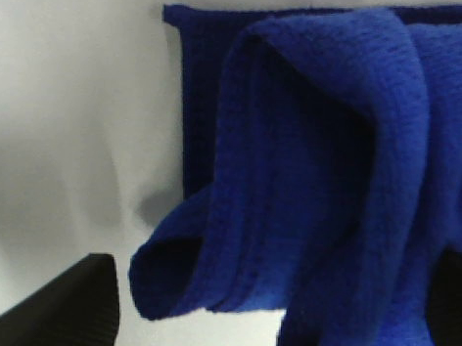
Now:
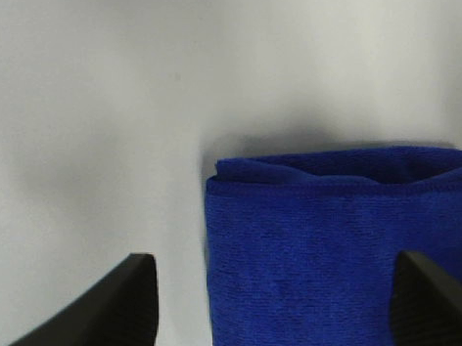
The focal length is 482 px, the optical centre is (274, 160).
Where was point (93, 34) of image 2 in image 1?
out of view
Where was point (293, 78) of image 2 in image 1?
out of view
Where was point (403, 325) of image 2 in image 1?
on the gripper
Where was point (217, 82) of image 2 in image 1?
out of view
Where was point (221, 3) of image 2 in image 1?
out of view
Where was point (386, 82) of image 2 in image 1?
out of view
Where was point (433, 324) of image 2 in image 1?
on the gripper
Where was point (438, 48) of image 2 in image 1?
out of view
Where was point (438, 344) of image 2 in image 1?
on the gripper
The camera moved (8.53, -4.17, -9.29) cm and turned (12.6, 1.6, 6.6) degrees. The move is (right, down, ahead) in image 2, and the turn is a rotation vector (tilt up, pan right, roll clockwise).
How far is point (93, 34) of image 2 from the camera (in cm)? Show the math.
In image 1: out of view, so can't triangulate
Depth ≈ 21.9 cm
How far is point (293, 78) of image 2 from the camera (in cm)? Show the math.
In image 1: out of view, so can't triangulate
Depth ≈ 25.0 cm
